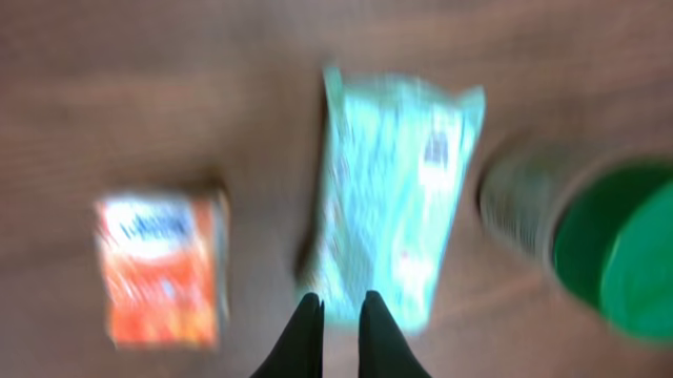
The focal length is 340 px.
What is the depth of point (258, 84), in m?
0.163
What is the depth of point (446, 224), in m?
0.170
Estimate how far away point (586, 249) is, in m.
0.121
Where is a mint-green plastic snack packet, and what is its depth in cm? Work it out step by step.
Location: (403, 127)
Opposite edges: (320, 193), (456, 209)
Size in pixels = sqrt((456 - 320)^2 + (209 - 193)^2) = 137 px
Real size: about 6.7 cm
Depth = focal length * real size / size in pixels = 340 * 6.7 / 137 = 16.6 cm
